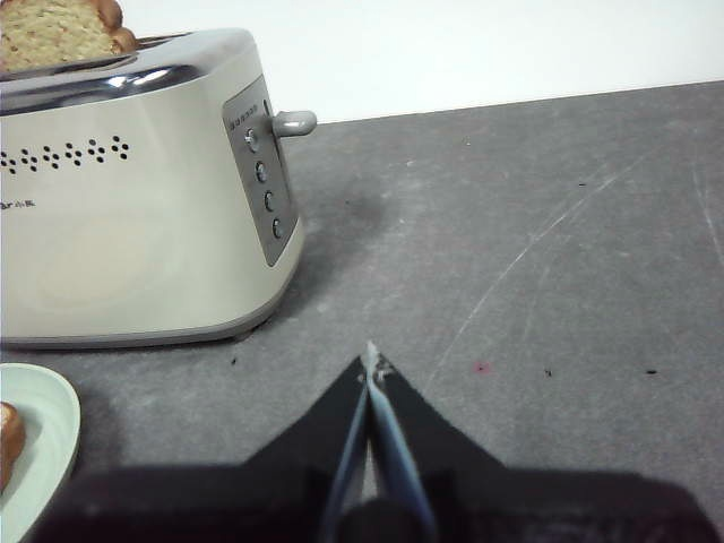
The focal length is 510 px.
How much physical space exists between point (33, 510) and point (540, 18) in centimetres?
71.4

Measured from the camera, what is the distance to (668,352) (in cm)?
29.0

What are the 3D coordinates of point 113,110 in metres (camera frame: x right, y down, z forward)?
(-0.130, -0.081, 0.259)

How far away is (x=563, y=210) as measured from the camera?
443 mm

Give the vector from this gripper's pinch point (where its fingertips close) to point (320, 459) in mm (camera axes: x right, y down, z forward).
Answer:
(-8, 4, -53)

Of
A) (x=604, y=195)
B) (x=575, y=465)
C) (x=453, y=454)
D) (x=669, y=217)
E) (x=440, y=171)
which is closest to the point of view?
(x=453, y=454)

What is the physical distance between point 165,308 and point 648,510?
1.046 feet

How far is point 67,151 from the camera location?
0.27 metres

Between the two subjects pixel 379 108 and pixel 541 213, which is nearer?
pixel 541 213

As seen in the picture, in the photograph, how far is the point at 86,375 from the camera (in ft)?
1.14

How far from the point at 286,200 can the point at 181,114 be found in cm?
11.9

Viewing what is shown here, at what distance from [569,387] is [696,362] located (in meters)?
0.07

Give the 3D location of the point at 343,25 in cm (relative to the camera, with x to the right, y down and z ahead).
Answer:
(-3.8, -33.2, 69.4)

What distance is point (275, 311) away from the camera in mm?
380

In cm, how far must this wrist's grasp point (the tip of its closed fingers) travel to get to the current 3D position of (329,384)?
18.2

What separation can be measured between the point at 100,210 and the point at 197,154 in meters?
0.07

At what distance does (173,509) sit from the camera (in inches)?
2.06

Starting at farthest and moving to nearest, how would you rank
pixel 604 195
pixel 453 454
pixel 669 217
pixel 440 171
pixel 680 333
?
pixel 440 171
pixel 604 195
pixel 669 217
pixel 680 333
pixel 453 454

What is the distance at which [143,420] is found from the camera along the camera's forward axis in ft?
1.00

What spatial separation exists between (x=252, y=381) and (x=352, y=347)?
0.07 metres

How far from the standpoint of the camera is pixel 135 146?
269mm

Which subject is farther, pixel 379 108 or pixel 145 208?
pixel 379 108

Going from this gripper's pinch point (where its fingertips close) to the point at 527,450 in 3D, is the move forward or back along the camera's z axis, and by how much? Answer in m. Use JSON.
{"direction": "forward", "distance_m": 0.117}

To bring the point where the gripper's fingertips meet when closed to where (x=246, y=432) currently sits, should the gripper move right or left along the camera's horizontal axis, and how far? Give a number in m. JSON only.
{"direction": "left", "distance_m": 0.070}

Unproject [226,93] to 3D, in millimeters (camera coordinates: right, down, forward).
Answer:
(-84, -102, 297)

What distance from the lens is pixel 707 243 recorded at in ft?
1.22

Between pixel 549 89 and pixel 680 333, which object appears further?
pixel 549 89
